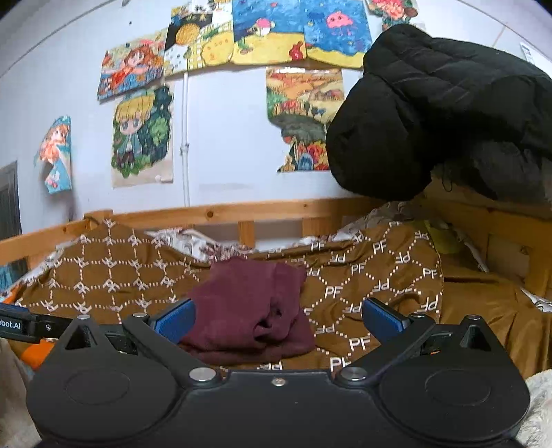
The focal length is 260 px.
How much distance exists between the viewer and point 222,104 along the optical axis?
0.760m

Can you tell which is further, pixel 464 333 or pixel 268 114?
pixel 268 114

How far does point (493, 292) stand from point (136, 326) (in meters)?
0.480

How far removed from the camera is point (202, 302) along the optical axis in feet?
1.296

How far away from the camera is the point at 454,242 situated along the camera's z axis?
0.484 metres

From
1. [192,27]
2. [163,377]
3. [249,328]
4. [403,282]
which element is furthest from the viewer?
[192,27]

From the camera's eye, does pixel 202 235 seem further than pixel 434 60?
Yes

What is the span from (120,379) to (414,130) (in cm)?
53.5

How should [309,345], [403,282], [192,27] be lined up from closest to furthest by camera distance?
[309,345], [403,282], [192,27]

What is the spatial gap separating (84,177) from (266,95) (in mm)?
766

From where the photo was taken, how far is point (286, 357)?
0.356 meters

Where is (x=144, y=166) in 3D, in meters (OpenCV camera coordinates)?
(-0.470, -0.249, 0.791)

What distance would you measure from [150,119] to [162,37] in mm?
355

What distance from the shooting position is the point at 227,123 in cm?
77.4

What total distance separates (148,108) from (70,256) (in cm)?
58.7

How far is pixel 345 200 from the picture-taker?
0.755m

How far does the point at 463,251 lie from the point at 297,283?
378mm

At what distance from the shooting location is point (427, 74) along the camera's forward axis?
38.6 cm

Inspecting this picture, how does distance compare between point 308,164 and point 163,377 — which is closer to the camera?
point 163,377

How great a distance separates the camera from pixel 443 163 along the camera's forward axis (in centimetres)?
47.6

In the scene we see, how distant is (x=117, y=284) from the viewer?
19.25 inches

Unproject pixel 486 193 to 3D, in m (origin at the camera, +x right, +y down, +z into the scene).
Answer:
(0.388, -0.083, 0.364)

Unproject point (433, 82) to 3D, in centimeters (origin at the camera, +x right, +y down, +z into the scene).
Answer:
(29.0, -29.3, 35.7)
